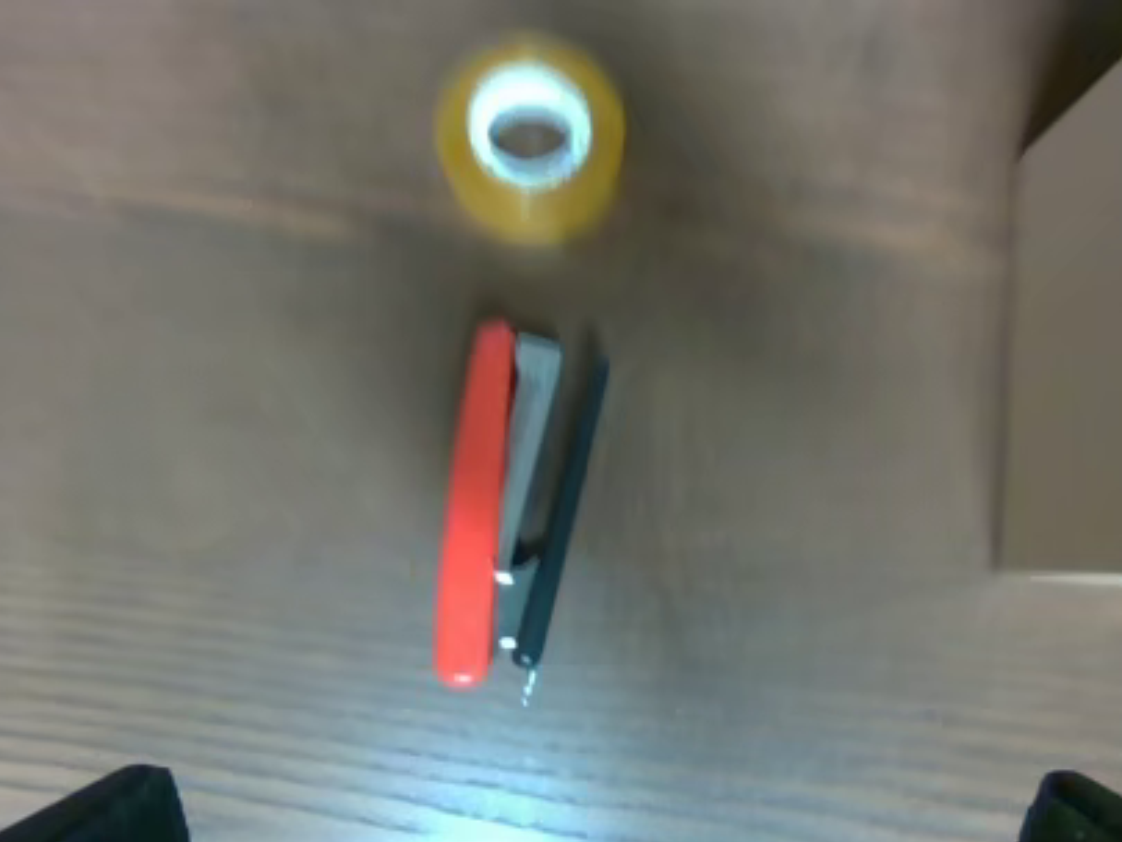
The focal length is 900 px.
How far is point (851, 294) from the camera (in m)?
0.278
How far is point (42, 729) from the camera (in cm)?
26.2
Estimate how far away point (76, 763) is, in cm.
26.1
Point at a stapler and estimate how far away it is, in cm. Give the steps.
Position in the image: (497, 571)
Edges: (464, 687), (545, 339)
Apparent size = sqrt((545 - 464)^2 + (687 - 339)^2) = 357 px
Physical size: about 10.1 cm
Depth = focal length * physical size / apparent size = 900 * 10.1 / 357 = 25.5 cm
